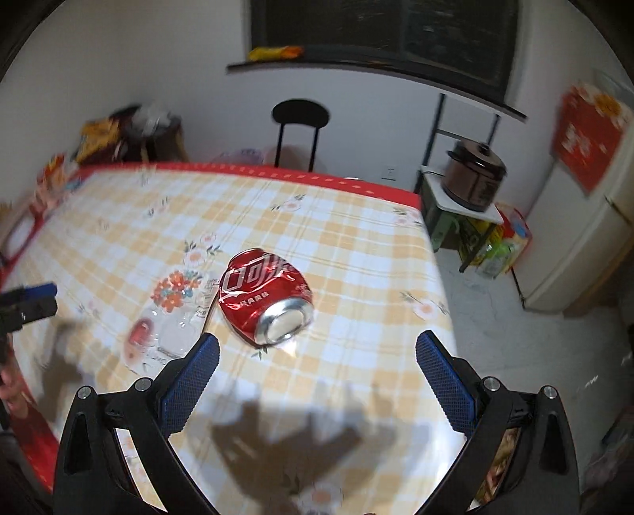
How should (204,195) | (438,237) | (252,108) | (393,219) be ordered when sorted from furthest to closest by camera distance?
(438,237) > (252,108) > (204,195) > (393,219)

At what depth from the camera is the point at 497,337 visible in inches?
38.21

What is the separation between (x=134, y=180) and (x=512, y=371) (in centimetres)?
170.9

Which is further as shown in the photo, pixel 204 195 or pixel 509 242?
pixel 509 242

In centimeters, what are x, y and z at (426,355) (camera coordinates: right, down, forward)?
(5.0, 4.2, 9.7)

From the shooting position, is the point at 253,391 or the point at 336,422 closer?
the point at 336,422

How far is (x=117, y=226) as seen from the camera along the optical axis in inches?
14.69

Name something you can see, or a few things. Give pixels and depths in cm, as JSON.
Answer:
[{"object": "brown cooker", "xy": [476, 178], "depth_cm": 79.5}, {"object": "black chair", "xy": [300, 119], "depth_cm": 83.0}]

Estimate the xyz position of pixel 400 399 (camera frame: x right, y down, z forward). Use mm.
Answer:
(80, 128, 194)

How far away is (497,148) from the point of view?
0.97m

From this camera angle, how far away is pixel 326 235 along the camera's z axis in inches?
13.96

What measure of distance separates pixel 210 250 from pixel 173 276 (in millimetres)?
67

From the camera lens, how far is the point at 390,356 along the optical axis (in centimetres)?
22.9

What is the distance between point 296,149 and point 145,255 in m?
1.09

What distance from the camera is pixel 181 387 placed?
7.2 cm

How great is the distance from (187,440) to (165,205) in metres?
0.41

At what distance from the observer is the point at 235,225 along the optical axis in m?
0.37

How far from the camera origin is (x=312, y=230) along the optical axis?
0.36m
